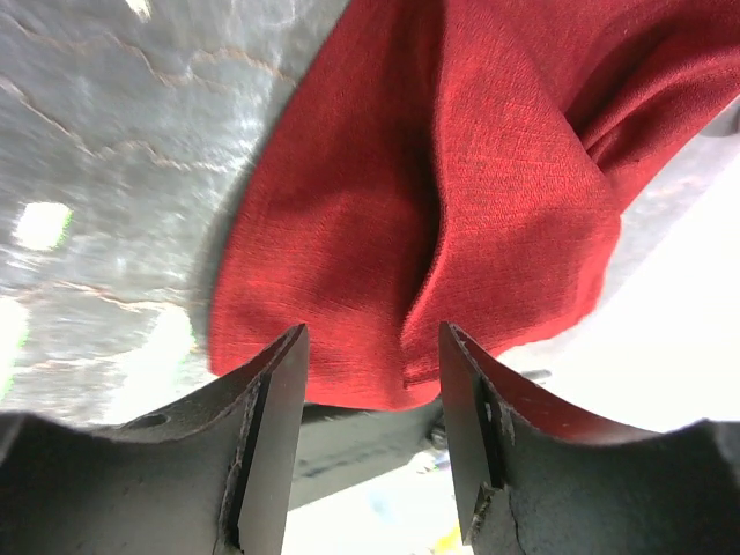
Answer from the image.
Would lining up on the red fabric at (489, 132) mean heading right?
Yes
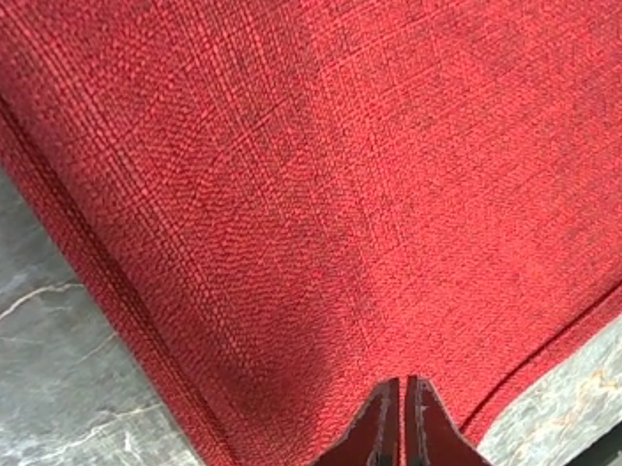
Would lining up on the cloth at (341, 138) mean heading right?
No
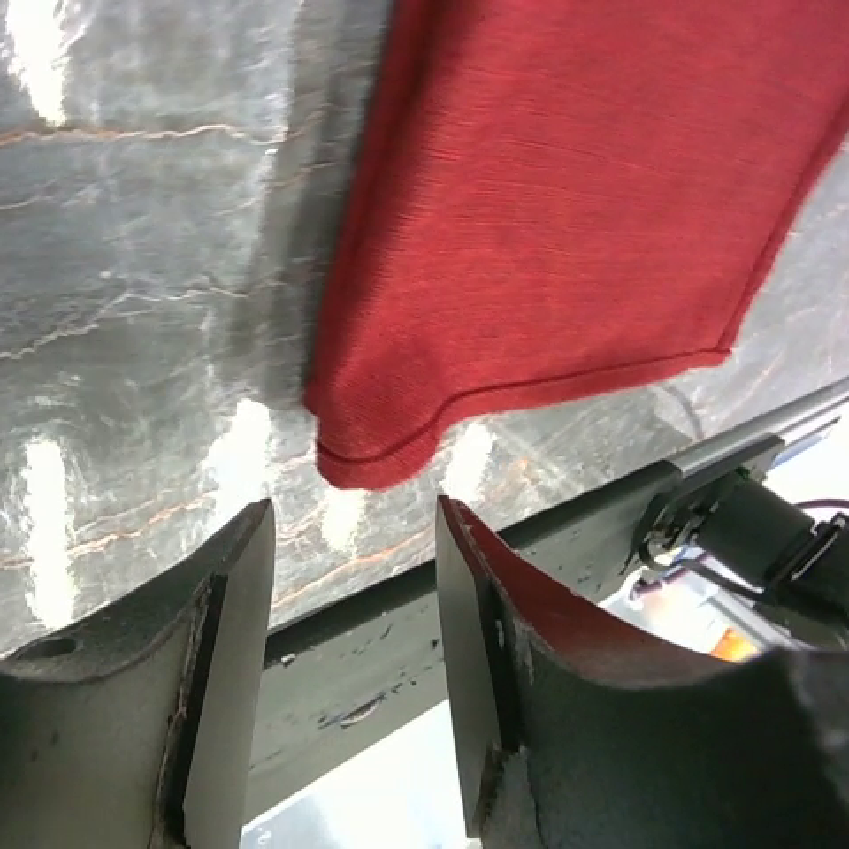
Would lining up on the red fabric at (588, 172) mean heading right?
Yes
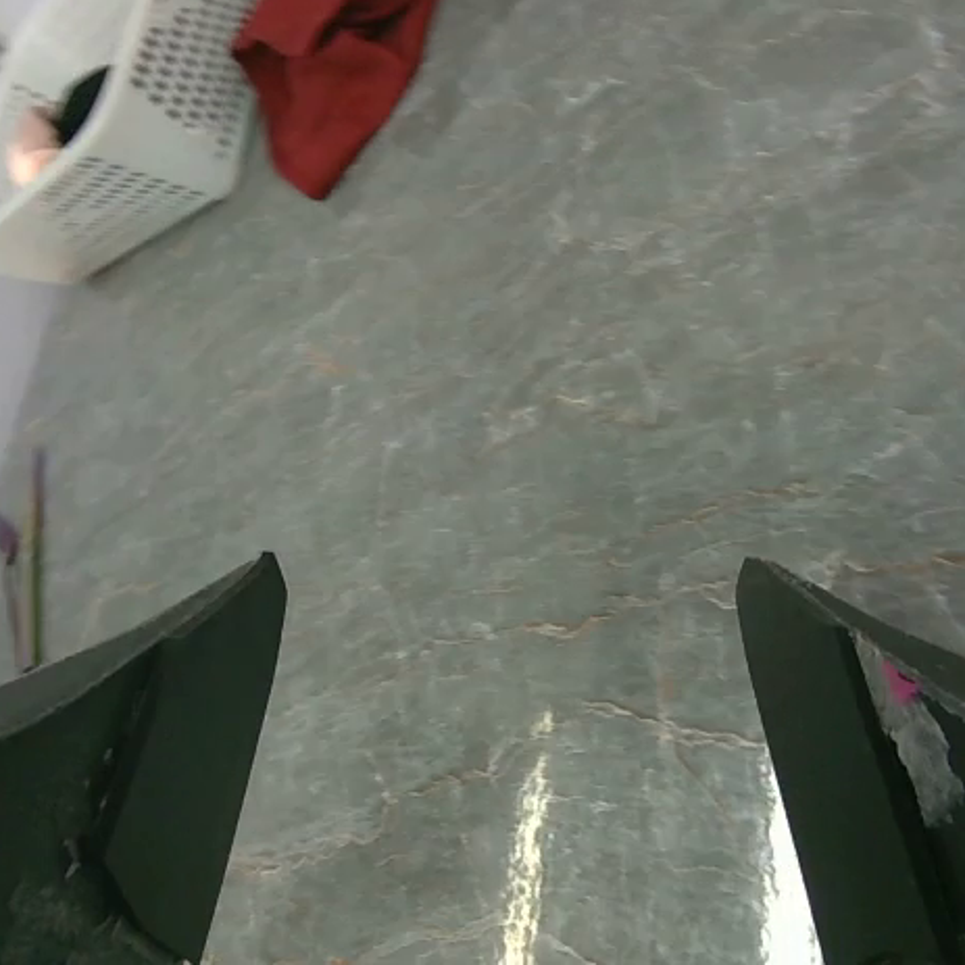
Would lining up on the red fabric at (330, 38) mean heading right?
No
